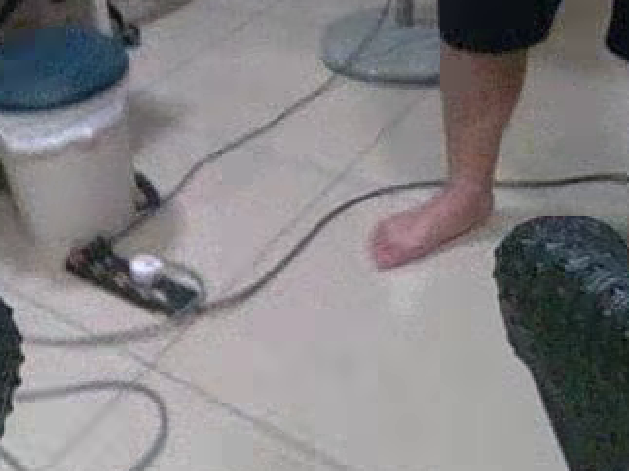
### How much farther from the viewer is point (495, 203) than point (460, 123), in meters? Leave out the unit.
0.20

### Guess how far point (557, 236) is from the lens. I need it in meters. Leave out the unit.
0.10

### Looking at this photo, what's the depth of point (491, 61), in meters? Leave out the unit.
1.15

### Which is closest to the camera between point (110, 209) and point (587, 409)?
point (587, 409)

